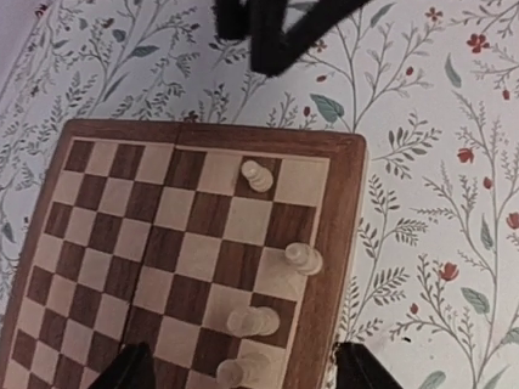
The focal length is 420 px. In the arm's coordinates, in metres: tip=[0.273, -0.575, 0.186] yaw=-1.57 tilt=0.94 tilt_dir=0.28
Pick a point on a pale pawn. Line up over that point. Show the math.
Pale pawn: pixel (259, 176)
Where the gripper would land: (342, 344)
Offset right in the picture: about -0.040 m
Offset up in the picture: about 0.107 m
Picture right, in the arm's axes = (cos(yaw), sin(yaw)) = (cos(-1.57), sin(-1.57)) = (0.001, -1.000)
Picture up, in the arm's axes = (-sin(yaw), cos(yaw)) = (1.000, 0.001)
Move = offset right * picture right + offset up * picture up = -0.040 * (0.001, -1.000) + 0.107 * (1.000, 0.001) = (0.107, 0.040) m
Target = tip + move = (0.273, -0.575) + (0.107, 0.040) = (0.380, -0.535) m
Distance to move = sqrt(0.107^2 + 0.040^2) = 0.114 m
Lined up already (within 0.02 m)? 0.114 >= 0.02, so no
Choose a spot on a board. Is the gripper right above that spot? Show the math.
Board: pixel (151, 241)
Where the gripper would land: (342, 344)
Offset right in the picture: about -0.130 m
Offset up in the picture: about 0.075 m
Picture right, in the arm's axes = (cos(yaw), sin(yaw)) = (cos(-1.57), sin(-1.57)) = (0.001, -1.000)
Picture up, in the arm's axes = (-sin(yaw), cos(yaw)) = (1.000, 0.001)
Move = offset right * picture right + offset up * picture up = -0.130 * (0.001, -1.000) + 0.075 * (1.000, 0.001) = (0.075, 0.130) m
Target = tip + move = (0.273, -0.575) + (0.075, 0.130) = (0.348, -0.445) m
Distance to move = sqrt(0.075^2 + 0.130^2) = 0.150 m
Lined up (within 0.02 m)? 0.150 >= 0.02, so no
